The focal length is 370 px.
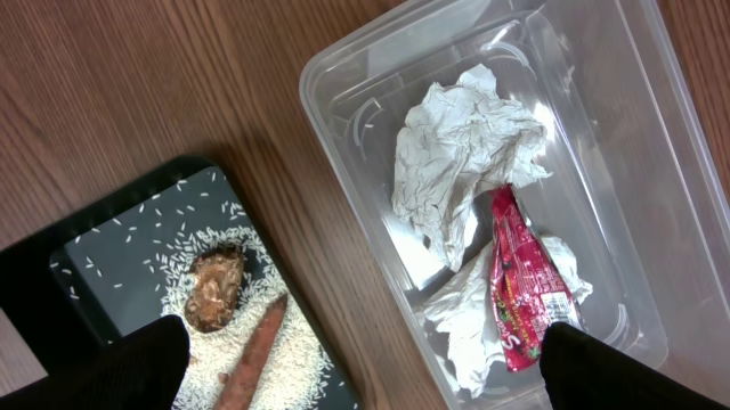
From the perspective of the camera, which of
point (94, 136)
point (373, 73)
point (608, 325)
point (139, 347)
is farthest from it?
point (608, 325)

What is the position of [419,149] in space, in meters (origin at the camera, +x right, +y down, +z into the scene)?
(0.040, -0.042, 0.279)

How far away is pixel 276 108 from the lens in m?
0.291

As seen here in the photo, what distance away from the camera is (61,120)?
0.286m

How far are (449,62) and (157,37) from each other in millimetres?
225

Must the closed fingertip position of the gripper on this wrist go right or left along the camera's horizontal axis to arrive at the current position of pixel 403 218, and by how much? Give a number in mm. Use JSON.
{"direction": "right", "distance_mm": 30}

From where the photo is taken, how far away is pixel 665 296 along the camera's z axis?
0.294 metres

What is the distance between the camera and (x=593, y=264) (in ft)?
1.026

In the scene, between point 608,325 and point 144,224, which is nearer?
point 144,224

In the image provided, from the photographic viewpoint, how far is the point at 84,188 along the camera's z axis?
0.293 m

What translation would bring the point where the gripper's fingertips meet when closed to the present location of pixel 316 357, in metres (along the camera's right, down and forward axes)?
(-0.041, 0.094, 0.217)

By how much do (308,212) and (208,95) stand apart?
12.0cm

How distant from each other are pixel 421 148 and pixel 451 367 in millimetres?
185

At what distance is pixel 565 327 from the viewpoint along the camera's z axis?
88mm

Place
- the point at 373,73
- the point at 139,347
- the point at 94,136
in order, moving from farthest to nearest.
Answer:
the point at 94,136 > the point at 373,73 > the point at 139,347

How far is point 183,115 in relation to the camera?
289 mm

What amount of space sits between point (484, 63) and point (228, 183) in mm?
221

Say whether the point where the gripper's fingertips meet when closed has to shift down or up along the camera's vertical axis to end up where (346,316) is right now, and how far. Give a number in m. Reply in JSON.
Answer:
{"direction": "down", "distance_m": 0.060}

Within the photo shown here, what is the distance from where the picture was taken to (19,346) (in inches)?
12.03

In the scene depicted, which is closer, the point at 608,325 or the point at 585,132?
the point at 585,132

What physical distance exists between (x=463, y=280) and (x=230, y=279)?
0.179 m

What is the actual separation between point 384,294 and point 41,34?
0.334 m

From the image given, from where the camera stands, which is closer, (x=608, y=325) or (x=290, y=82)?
(x=290, y=82)

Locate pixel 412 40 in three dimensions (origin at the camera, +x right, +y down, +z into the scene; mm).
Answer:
(28, -102, 227)

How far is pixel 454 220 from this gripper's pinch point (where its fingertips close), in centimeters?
19.5

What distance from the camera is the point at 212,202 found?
0.963 ft

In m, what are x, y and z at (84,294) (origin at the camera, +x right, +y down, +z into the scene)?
(-0.231, 0.073, 0.301)
